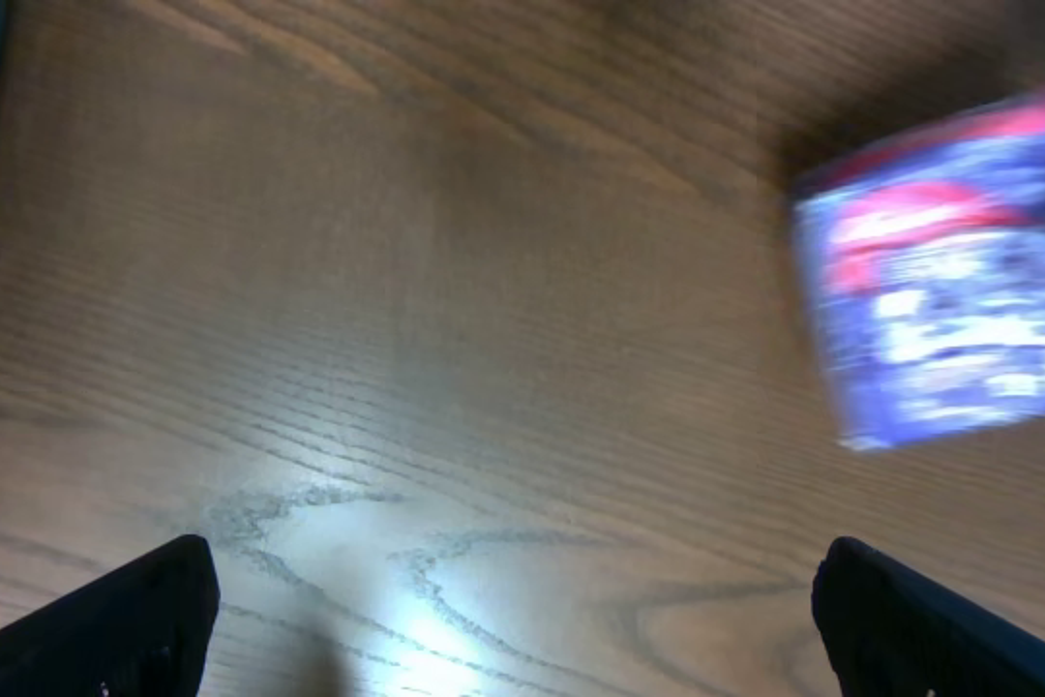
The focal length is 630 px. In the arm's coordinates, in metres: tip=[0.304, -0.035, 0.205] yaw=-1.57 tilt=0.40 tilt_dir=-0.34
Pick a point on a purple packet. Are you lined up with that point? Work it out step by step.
Purple packet: pixel (962, 244)
Spot straight below the gripper: (450, 384)
Error right in the image: about 0.212 m
Error up in the image: about 0.066 m
Image right, in the arm's axes = (cos(yaw), sin(yaw)) = (cos(-1.57), sin(-1.57)) = (0.001, -1.000)
Image up, in the arm's axes = (-sin(yaw), cos(yaw)) = (1.000, 0.001)
Move = error right * image right + error up * image up = 0.212 * (0.001, -1.000) + 0.066 * (1.000, 0.001) = (0.066, -0.212) m
New position = tip + move = (0.304, -0.035) + (0.066, -0.212) = (0.370, -0.247) m
Distance to move = sqrt(0.066^2 + (-0.212)^2) = 0.222 m
Lined up (within 0.02 m)? 0.222 >= 0.02, so no
